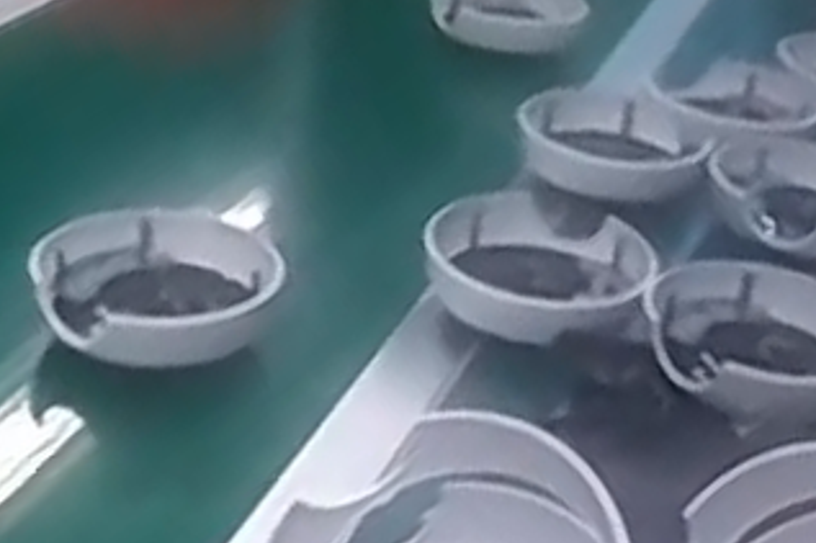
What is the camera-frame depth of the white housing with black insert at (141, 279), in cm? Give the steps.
Edge pixels: (28, 274), (287, 274)
Actual size across the line of sight ≈ 12.9 cm
Size in pixels = 287 − 28 = 259 px
Focal length ≈ 1610 px
Depth = focal length × actual size ÷ size in pixels = 1610 × 12.9 ÷ 259 = 80.2 cm
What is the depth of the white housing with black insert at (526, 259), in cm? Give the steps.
Edge pixels: (422, 233), (644, 297)
Actual size across the line of sight ≈ 12.1 cm
Size in pixels = √((644 − 422)² + (297 − 233)²) = 231 px
Depth = focal length × actual size ÷ size in pixels = 1610 × 12.1 ÷ 231 = 84.3 cm
